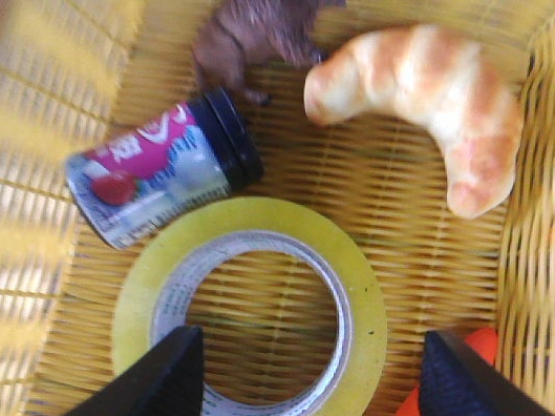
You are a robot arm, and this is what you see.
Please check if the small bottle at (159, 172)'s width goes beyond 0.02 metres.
Yes.

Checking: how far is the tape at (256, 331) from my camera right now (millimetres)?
Around 261 millimetres.

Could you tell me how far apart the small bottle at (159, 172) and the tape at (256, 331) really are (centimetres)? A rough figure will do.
Around 9 centimetres.

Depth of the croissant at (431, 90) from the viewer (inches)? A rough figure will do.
Around 10 inches.

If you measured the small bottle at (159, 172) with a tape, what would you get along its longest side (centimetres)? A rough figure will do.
Around 8 centimetres.

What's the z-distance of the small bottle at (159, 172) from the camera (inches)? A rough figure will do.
Around 9 inches.

